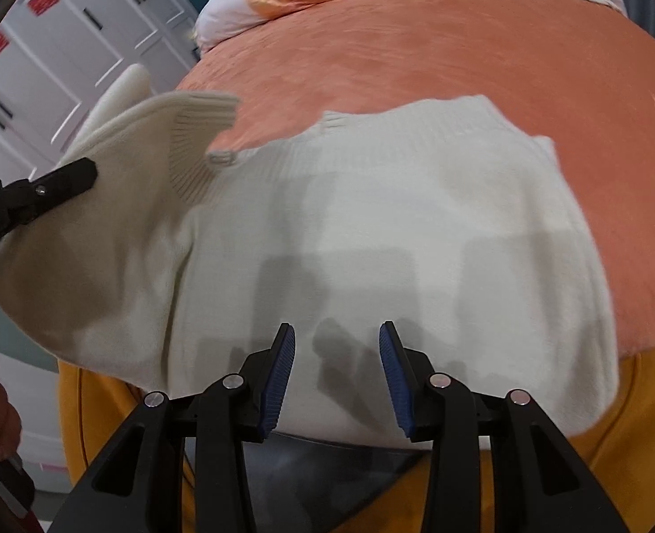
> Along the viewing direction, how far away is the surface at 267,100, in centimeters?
36.4
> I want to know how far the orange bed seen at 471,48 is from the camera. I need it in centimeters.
25.0
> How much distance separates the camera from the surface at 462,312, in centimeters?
13.6
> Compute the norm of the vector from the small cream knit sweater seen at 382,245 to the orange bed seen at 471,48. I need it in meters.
0.338
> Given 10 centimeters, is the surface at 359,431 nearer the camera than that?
no
